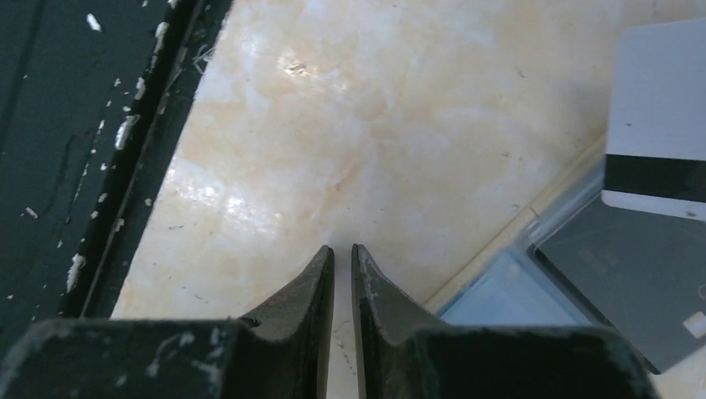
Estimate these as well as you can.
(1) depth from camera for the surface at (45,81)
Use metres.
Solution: Approximately 0.133 metres.
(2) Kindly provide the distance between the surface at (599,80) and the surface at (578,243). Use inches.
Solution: It's about 2.5 inches.
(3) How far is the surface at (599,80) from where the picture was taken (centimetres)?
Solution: 13.9 centimetres from the camera.
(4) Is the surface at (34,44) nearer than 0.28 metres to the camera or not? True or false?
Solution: True.
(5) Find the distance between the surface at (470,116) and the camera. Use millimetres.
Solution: Maybe 141 millimetres.
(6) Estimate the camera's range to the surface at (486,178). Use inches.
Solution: The depth is 5.8 inches.
